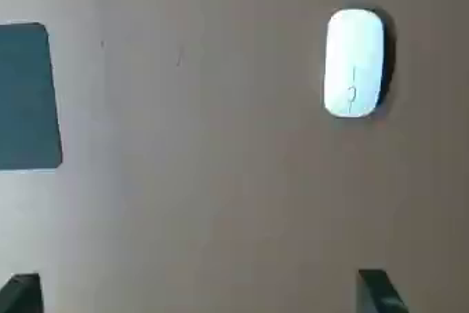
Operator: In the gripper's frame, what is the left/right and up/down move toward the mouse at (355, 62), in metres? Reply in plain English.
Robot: To center the mouse at (355, 62) on the tool axis, the gripper moves 0.130 m to the right and 0.035 m up.
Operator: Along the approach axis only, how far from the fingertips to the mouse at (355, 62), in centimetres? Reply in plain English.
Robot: Ignoring sideways offset, the mouse at (355, 62) is ahead of the fingertips along the gripper's axis by 39.4 cm.
